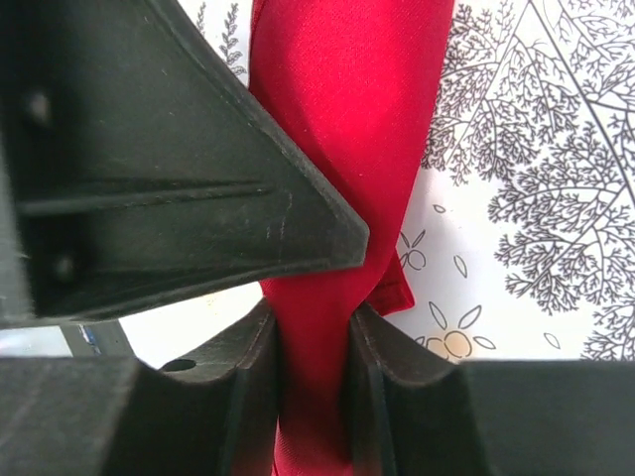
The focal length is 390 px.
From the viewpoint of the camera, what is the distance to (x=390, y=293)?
0.136 m

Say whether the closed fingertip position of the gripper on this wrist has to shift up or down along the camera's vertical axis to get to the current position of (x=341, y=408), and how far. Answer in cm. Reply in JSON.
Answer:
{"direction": "down", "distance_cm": 3.1}

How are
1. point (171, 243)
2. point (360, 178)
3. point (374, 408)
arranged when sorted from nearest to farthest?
point (374, 408) < point (171, 243) < point (360, 178)

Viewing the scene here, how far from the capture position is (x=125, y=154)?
0.075 m

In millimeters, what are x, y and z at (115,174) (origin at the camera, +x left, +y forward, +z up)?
(40, 76, 13)

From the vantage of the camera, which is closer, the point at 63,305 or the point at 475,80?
the point at 63,305

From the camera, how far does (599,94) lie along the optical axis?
93 mm

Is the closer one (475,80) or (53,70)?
(53,70)

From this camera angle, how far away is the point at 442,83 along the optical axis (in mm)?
114

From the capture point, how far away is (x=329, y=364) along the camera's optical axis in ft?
0.372

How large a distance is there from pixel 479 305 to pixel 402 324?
0.030 metres

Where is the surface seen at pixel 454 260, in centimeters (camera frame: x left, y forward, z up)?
(-4.4, 12.5, -0.6)

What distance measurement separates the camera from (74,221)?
76 millimetres

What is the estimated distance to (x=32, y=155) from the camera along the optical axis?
68mm

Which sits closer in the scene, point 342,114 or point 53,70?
point 53,70

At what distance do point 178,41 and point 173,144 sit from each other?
1.9cm

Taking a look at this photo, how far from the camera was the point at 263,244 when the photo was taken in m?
0.093

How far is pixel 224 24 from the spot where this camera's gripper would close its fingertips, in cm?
11.5

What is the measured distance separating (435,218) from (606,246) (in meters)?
0.046

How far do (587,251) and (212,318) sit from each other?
0.573 ft

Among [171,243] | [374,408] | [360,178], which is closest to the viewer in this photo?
[374,408]

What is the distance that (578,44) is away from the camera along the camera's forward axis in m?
0.093

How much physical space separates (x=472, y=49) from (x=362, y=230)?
0.195ft

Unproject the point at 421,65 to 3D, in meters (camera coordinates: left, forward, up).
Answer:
(-0.026, 0.098, 0.045)

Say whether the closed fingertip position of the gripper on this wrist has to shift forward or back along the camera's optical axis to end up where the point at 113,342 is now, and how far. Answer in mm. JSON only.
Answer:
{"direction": "forward", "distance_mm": 155}

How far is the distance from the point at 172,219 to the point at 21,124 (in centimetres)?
3.0

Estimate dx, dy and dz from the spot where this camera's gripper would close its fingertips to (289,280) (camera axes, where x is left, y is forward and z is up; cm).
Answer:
(0.7, -3.8, 0.8)
